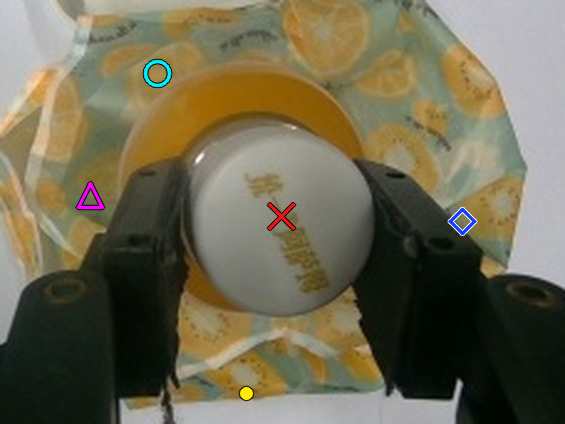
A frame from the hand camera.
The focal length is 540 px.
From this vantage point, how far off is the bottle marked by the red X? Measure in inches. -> 3.6
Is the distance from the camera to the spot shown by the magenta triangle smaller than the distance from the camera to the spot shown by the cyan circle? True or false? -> false
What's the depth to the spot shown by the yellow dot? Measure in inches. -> 12.1
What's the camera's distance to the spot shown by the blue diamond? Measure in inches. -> 12.6
